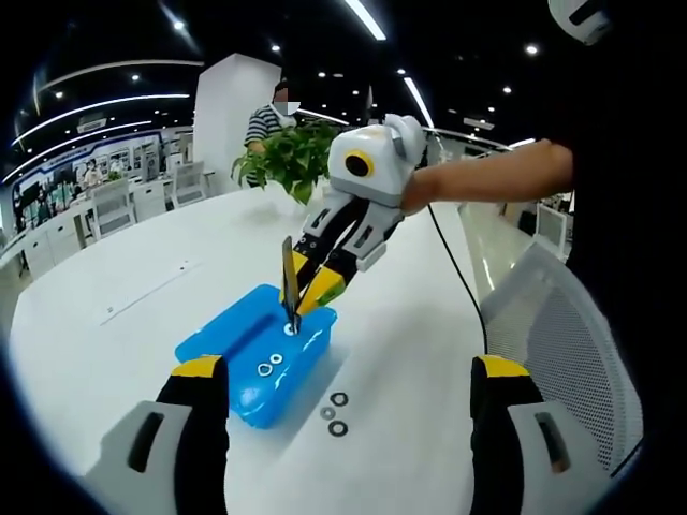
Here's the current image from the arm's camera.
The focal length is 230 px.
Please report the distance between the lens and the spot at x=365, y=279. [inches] 17.5 inches
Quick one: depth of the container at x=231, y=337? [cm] 25.3 centimetres
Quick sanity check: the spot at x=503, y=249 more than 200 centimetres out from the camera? yes
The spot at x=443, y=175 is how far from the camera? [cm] 25.2 centimetres
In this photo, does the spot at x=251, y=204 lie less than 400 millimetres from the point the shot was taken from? no
